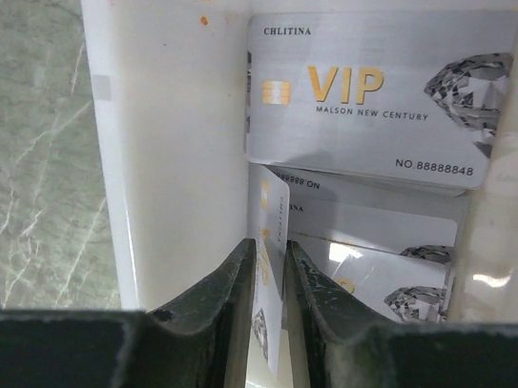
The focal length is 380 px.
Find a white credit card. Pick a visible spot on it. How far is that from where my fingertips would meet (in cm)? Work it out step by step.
Where the fingertips would meet: at (275, 248), depth ~ 14.9 cm
White credit card: at (383, 94), depth ~ 13.4 cm
Forward = object depth - fingertip depth = 13.4 - 14.9 = -1.5 cm
Right of the fingertips ~ 3.8 cm
Down from the fingertips ~ -5.7 cm
Straight-line distance = sqrt(forward**2 + right**2 + down**2) = sqrt((-1.5)**2 + 3.8**2 + (-5.7)**2) = 7.0 cm
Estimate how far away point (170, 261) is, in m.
0.14
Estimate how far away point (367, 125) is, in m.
0.14
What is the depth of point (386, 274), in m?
0.16
